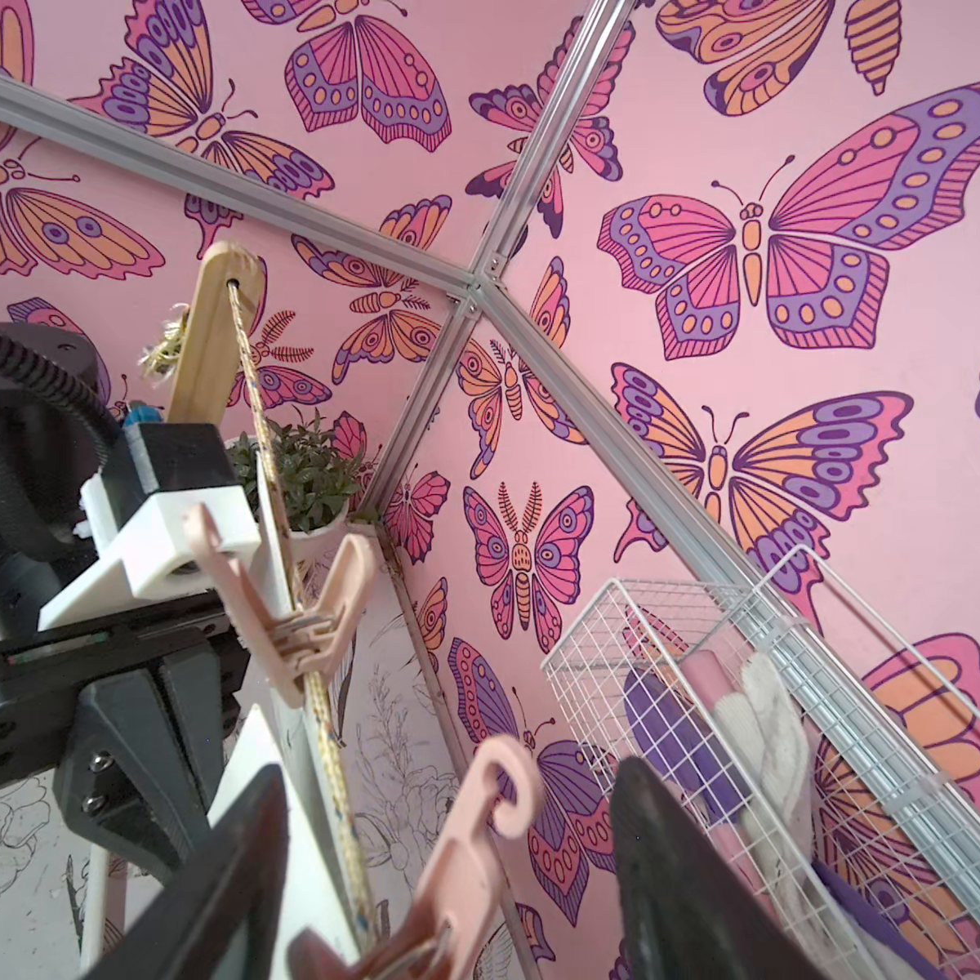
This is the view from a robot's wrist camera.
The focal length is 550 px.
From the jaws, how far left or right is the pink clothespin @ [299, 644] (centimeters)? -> left 3.8 cm
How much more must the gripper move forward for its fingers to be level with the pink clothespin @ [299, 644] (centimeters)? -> roughly 4.0 cm
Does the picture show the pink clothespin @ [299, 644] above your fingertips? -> yes
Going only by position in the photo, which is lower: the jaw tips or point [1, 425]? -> the jaw tips
